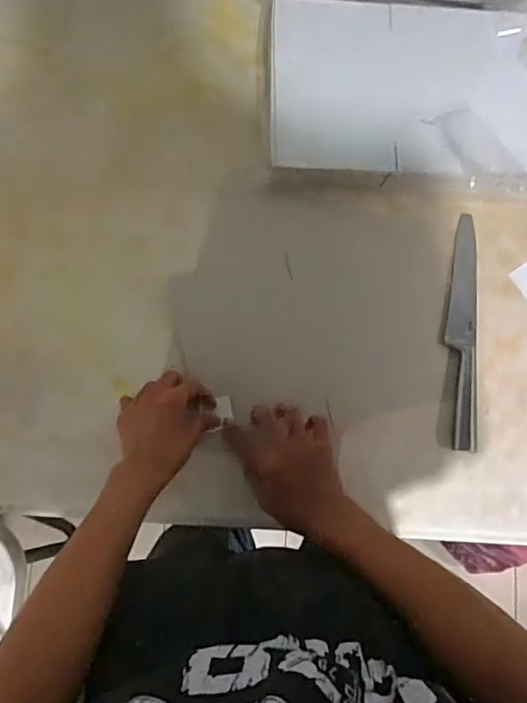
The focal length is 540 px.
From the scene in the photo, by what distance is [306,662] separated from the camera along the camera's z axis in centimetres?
32.1

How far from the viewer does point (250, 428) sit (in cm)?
65.1

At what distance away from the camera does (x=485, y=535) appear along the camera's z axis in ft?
2.20

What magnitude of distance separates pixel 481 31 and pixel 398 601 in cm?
70.2

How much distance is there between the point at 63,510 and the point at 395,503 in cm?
39.1

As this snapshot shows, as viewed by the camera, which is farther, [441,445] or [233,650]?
[441,445]

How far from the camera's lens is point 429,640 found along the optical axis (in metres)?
0.47

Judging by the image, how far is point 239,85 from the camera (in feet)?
2.34

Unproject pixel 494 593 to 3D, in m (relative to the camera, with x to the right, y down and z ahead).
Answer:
(0.565, 0.591, 1.346)

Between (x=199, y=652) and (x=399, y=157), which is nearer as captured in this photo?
(x=199, y=652)

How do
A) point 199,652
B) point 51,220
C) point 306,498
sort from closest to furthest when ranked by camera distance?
point 199,652 → point 306,498 → point 51,220

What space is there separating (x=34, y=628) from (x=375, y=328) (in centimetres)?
48.5

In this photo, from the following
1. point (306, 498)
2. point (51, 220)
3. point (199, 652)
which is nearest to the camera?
point (199, 652)

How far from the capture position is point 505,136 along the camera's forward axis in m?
0.70

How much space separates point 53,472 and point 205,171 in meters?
0.41

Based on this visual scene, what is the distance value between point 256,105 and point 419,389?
1.403 feet

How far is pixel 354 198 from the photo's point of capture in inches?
27.50

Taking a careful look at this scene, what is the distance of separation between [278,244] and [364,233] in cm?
11.3

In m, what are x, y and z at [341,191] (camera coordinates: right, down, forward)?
(0.100, -0.207, 0.696)

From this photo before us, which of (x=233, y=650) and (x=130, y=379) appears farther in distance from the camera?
(x=130, y=379)

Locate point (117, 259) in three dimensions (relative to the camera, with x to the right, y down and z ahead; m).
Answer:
(-0.181, -0.115, 0.674)

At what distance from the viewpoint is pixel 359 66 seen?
686mm

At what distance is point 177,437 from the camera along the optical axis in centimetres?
57.2
